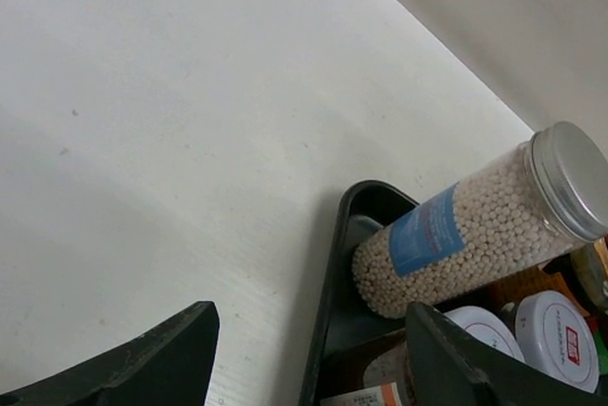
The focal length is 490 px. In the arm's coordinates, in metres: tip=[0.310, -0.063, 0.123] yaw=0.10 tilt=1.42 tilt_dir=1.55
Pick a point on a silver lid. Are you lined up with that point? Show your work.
Silver lid: at (577, 181)
Going straight down, the gripper lands at: (173, 386)
Error right in the image ≈ 0.112 m
Error up in the image ≈ 0.074 m
Image right, in the arm's axes = (cos(yaw), sin(yaw)) = (cos(0.10), sin(0.10)) = (0.995, 0.100)
Image up, in the arm's axes = (-sin(yaw), cos(yaw)) = (-0.100, 0.995)
Move = error right × image right + error up × image up = 0.112 × (0.995, 0.100) + 0.074 × (-0.100, 0.995) = (0.104, 0.085) m
New position = tip + move = (0.310, -0.063) + (0.104, 0.085) = (0.414, 0.022) m
Length of the move = √(0.104² + 0.085²) = 0.134 m
Lined up (within 0.02 m)? 0.134 ≥ 0.02, so no
